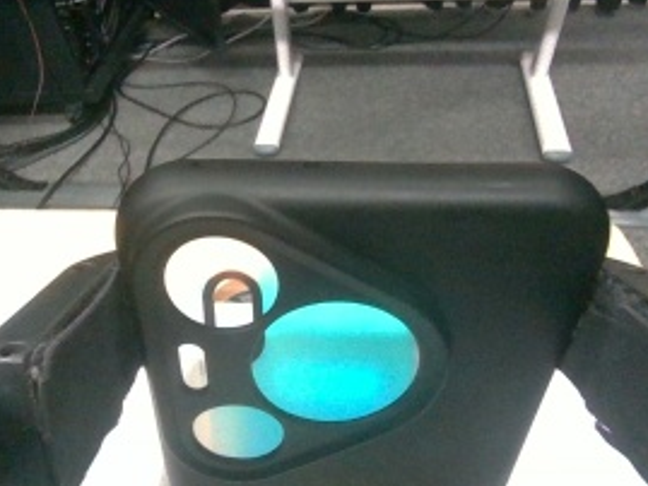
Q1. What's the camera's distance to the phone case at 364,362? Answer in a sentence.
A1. The estimated depth of the phone case at 364,362 from the camera is 3 inches.

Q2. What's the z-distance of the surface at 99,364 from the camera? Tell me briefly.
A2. The surface at 99,364 sits 3 inches from the camera.

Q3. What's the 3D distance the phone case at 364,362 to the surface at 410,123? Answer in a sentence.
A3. A string stretched from the phone case at 364,362 to the surface at 410,123 would measure 58 inches.

